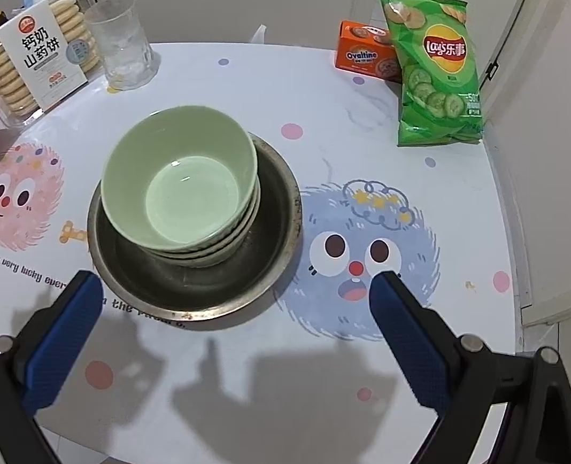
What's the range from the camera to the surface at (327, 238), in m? 0.32 m
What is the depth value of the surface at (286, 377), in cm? 26 cm
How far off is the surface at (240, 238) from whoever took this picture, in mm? 246 mm
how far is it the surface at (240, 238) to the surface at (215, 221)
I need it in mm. 25 mm
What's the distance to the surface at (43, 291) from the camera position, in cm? 27 cm
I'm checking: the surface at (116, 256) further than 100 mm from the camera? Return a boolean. true
